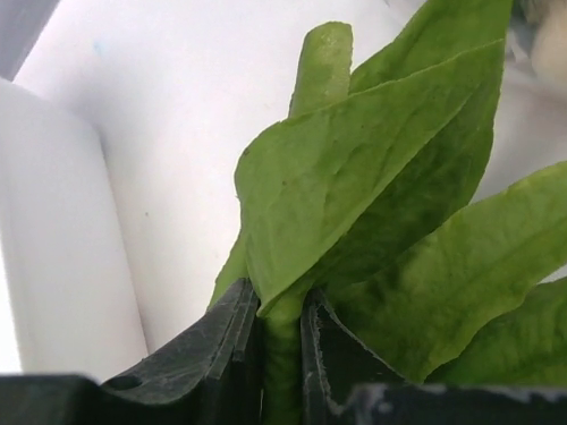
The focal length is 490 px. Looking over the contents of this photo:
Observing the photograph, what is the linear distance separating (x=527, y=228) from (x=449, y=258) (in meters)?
0.025

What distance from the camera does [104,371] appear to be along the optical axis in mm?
318

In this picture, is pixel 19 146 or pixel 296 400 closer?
pixel 296 400

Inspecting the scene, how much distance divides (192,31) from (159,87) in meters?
0.054

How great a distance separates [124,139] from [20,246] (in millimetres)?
164

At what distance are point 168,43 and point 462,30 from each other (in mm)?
335

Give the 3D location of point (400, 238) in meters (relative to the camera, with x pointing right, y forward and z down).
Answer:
(0.034, 0.140, 0.008)

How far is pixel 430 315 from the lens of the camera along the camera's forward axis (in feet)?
0.475

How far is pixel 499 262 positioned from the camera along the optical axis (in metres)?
0.144

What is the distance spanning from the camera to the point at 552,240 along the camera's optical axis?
0.144 metres

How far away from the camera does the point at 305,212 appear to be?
0.110 m

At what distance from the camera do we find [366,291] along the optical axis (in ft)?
0.462

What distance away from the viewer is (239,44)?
0.390 meters

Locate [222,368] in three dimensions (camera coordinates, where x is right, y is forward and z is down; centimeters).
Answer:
(-1.0, 8.0, 2.6)

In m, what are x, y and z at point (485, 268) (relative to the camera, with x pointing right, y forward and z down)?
(0.060, 0.144, 0.017)

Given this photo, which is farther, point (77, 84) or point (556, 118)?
point (77, 84)

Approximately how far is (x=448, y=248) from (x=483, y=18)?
0.064 meters

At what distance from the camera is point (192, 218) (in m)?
0.389

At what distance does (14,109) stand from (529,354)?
1.105 feet

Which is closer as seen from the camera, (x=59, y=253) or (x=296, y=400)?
(x=296, y=400)

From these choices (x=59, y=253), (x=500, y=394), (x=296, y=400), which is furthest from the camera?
(x=59, y=253)

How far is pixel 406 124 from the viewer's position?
0.369ft

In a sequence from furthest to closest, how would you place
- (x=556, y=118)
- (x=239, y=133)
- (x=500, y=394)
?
(x=239, y=133) → (x=556, y=118) → (x=500, y=394)
